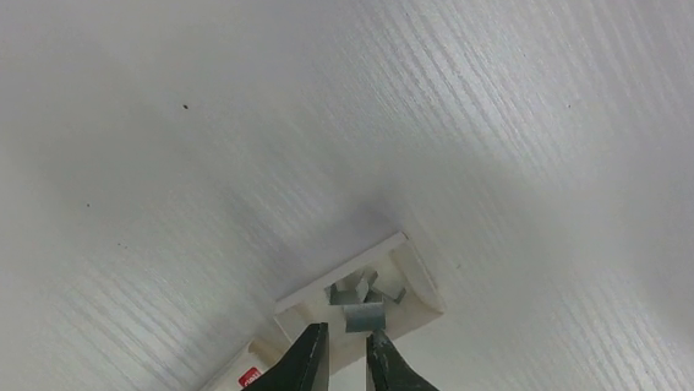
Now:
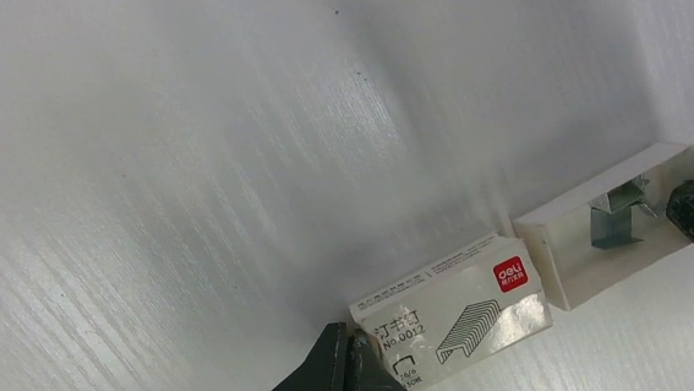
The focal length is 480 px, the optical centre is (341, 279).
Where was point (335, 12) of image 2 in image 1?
[85, 205]
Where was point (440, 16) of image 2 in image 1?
[169, 191]
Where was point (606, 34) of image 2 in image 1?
[321, 174]
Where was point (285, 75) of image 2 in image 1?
[61, 256]
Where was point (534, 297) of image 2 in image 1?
out of view
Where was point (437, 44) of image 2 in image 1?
[173, 211]
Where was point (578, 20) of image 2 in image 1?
[290, 168]
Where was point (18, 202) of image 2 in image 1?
out of view
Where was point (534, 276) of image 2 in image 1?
hidden
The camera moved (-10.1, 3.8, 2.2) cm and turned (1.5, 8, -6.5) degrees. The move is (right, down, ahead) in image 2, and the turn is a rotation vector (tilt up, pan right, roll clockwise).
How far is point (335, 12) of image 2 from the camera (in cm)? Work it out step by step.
In image 1: (85, 205)
Lens distortion: small
Without the rotation = (85, 205) rotated by (-1.5, -8, 6.5) degrees = (4, 177)
Disparity in x = 4 - 335 = -331 px
Pixels from centre = 4 - 341 = -337 px
Depth = (focal length * move right - pixels from centre * move ahead) / disparity = (480 * (-10.1) - (-337) * 2.2) / (-331) = (-4848 - (-741.4)) / (-331) = -4106.6 / (-331) = 12.4 cm
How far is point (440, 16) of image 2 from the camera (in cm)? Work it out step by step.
In image 1: (169, 191)
Lens distortion: small
Without the rotation = (169, 191) rotated by (-1.5, -8, 6.5) degrees = (101, 175)
Disparity in x = 101 - 440 = -339 px
Pixels from centre = 101 - 341 = -240 px
Depth = (focal length * move right - pixels from centre * move ahead) / disparity = (480 * (-10.1) - (-240) * 2.2) / (-339) = (-4848 - (-528)) / (-339) = -4320 / (-339) = 12.7 cm
